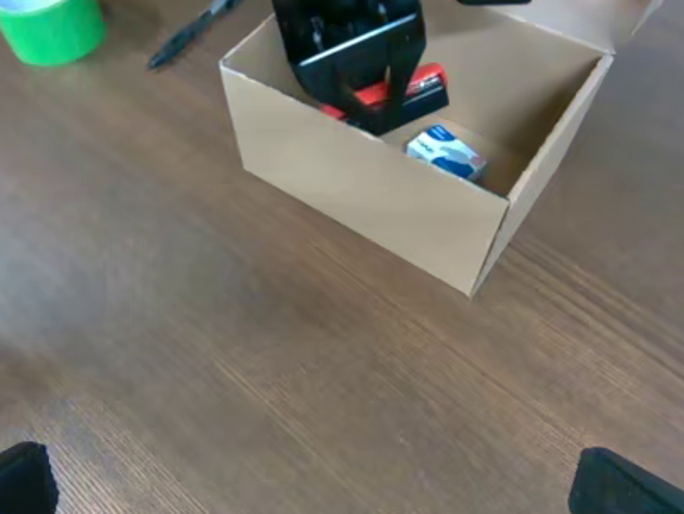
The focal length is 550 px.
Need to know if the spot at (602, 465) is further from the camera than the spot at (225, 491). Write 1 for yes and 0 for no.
0
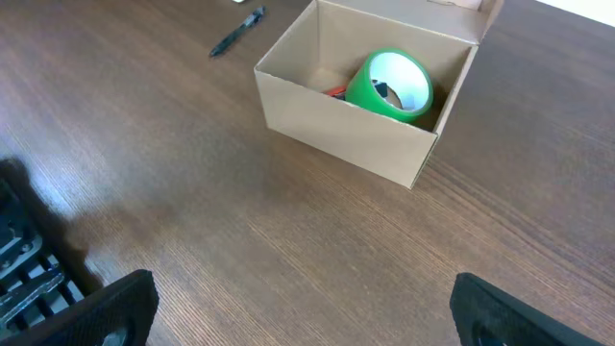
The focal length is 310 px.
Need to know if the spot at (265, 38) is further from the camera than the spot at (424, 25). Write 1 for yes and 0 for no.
1
